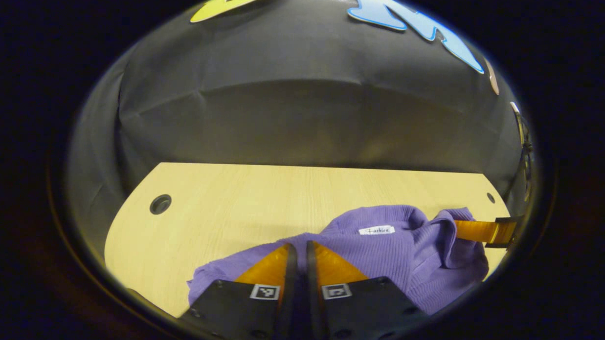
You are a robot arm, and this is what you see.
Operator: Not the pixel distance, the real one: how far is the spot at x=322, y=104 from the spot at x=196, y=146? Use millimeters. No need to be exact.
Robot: 307 mm
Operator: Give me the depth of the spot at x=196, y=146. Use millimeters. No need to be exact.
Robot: 317 mm
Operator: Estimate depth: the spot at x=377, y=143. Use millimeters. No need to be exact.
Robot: 283 mm
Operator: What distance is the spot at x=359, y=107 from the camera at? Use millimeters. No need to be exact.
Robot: 244 mm
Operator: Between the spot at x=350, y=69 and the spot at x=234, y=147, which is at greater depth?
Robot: the spot at x=234, y=147
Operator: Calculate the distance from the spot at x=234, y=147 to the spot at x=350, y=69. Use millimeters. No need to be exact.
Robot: 292 mm
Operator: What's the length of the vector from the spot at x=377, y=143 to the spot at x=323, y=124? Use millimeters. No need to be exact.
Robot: 117 mm
